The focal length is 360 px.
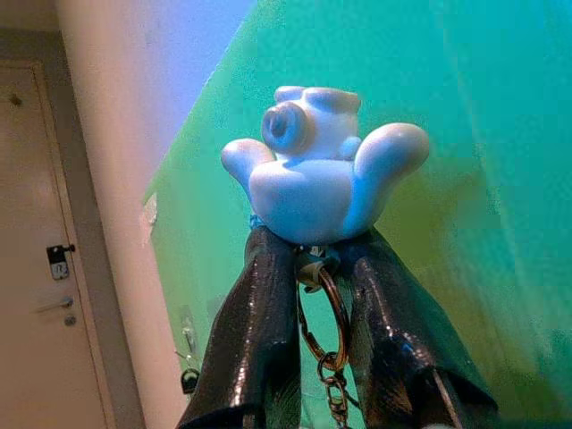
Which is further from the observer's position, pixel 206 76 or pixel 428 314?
pixel 206 76

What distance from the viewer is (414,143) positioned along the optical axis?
0.244 ft

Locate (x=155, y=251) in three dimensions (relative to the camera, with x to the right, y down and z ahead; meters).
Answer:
(-0.150, 0.047, 0.412)

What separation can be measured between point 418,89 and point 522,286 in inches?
2.26

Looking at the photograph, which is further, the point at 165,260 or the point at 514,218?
the point at 165,260

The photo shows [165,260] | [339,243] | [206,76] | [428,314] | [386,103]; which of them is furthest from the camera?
[165,260]

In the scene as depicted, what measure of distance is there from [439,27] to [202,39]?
0.526ft

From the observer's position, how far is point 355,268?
0.076 m

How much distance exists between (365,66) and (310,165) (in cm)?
5.1

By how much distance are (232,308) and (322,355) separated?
4.0 centimetres

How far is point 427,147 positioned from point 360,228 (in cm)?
2.3

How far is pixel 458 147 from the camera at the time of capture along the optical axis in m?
0.094

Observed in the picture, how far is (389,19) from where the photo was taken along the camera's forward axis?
0.105 meters

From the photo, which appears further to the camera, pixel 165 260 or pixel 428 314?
pixel 165 260

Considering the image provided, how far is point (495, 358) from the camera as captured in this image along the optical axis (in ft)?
0.322

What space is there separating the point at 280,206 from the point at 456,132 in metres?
0.050

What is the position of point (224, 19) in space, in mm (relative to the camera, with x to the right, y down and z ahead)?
(-32, -99, 188)

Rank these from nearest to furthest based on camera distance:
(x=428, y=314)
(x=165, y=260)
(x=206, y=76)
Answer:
(x=428, y=314) → (x=206, y=76) → (x=165, y=260)

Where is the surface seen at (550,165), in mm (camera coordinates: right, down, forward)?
(57, -10, 78)

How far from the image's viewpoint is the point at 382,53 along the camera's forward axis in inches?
4.24

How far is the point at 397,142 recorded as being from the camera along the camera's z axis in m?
0.074

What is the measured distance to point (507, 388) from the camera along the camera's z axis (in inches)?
3.82

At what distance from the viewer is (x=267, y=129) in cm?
8.5
